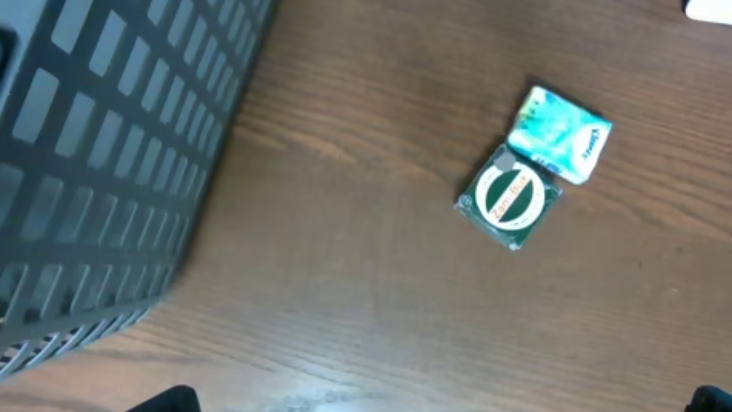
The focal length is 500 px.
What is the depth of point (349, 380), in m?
0.405
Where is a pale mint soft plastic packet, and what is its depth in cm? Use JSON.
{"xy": [560, 134], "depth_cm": 40.1}
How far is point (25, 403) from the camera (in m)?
0.383
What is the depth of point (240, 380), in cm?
39.8
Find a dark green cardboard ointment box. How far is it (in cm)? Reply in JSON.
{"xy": [508, 199], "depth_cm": 40.0}
